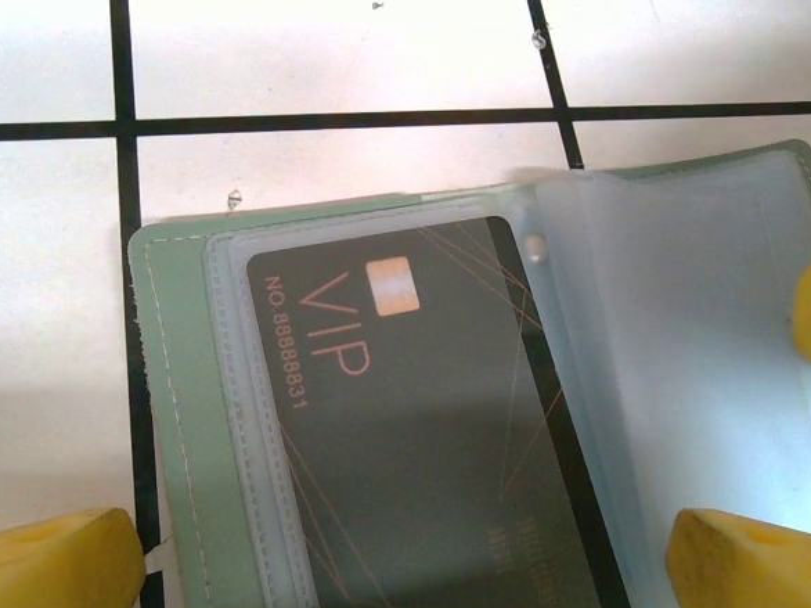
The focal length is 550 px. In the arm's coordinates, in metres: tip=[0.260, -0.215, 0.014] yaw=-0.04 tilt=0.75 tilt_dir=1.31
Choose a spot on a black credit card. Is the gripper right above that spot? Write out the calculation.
Black credit card: at (457, 540)
Going straight down, the gripper lands at: (400, 535)
Offset right in the picture ≈ 0.010 m
Offset up in the picture ≈ -0.001 m
Picture right, in the arm's axes = (cos(yaw), sin(yaw)) = (cos(-0.04), sin(-0.04)) = (0.999, -0.040)
Picture up, in the arm's axes = (-sin(yaw), cos(yaw)) = (0.040, 0.999)
Move = offset right · picture right + offset up · picture up = 0.010 · (0.999, -0.040) + (-0.001) · (0.040, 0.999) = (0.010, -0.001) m
Target = tip + move = (0.260, -0.215) + (0.010, -0.001) = (0.270, -0.216) m
Length of the move = √(0.010² + (-0.001)²) = 0.010 m
Lined up (within 0.02 m)? 0.010 < 0.02, so yes
